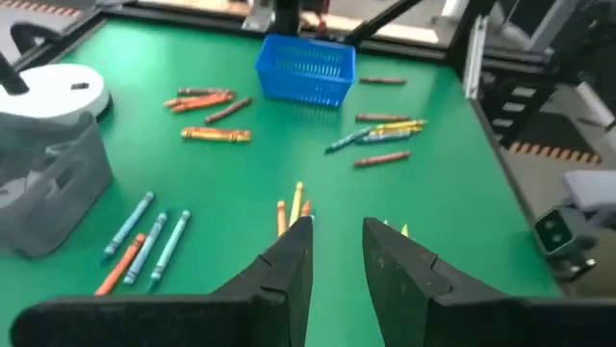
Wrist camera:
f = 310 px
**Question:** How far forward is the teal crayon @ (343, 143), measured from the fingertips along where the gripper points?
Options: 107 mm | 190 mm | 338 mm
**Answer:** 338 mm

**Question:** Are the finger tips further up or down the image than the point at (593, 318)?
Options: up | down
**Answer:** up

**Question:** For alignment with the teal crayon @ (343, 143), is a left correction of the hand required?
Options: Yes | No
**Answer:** No

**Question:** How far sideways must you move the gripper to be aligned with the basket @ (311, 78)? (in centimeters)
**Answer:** left 1.1 cm

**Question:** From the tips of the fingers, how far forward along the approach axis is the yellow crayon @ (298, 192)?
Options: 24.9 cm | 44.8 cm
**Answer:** 24.9 cm

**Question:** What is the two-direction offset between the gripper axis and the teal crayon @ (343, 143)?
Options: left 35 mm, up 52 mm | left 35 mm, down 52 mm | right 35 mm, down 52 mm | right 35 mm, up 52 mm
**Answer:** right 35 mm, down 52 mm

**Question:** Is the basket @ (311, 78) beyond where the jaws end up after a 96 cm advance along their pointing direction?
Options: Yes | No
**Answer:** No

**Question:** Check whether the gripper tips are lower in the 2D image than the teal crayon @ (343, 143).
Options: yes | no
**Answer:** yes

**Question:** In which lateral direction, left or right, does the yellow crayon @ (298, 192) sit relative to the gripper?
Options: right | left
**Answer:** left

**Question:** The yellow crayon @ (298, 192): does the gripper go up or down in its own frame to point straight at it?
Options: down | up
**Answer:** down

